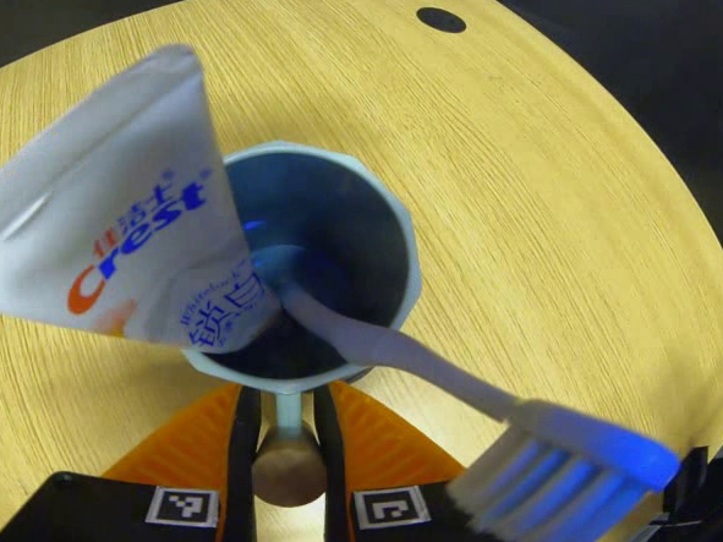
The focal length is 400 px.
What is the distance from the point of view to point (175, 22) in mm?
257

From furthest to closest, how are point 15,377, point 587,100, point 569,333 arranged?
point 587,100, point 569,333, point 15,377

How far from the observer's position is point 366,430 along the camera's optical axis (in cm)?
10.8

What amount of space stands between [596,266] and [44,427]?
37.3 centimetres

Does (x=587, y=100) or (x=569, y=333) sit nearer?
(x=569, y=333)

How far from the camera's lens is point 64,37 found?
9.26 inches

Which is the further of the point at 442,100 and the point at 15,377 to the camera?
the point at 442,100

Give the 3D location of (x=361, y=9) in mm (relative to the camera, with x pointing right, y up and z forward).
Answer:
(13, 284, 300)

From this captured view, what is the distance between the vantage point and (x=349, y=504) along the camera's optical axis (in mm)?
75

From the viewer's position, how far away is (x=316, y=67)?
26.3cm

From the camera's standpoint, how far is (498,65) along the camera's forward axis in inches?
11.90

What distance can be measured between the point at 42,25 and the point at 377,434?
0.448m

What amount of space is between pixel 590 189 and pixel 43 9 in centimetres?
52.2

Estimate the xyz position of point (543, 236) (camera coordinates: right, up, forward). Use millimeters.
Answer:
(126, 23, 247)

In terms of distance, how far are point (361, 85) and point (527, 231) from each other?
0.170 metres

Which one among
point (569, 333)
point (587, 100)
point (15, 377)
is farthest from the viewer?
point (587, 100)

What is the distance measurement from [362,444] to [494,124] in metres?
0.272

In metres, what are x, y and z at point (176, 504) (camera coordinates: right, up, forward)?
(-0.036, -0.059, 0.064)

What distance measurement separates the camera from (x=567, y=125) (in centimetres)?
29.3

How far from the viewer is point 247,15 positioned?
0.273 meters

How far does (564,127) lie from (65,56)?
0.466 meters

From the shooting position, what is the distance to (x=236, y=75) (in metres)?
0.249
